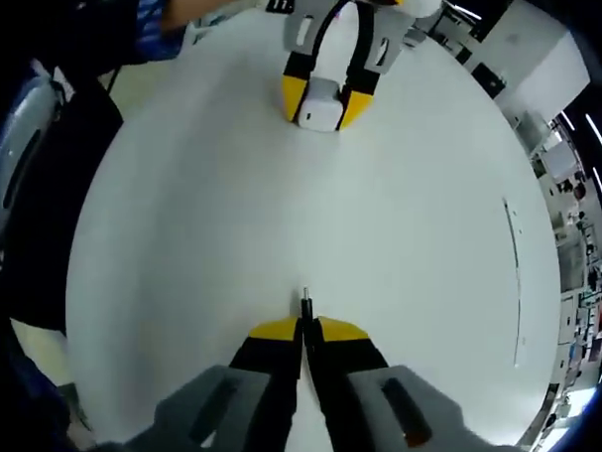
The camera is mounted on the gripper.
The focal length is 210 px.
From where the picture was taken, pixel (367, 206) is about seven inches away.
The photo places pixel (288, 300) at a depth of five inches.
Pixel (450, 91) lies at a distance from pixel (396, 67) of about eight inches.
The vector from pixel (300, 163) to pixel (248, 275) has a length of four inches.
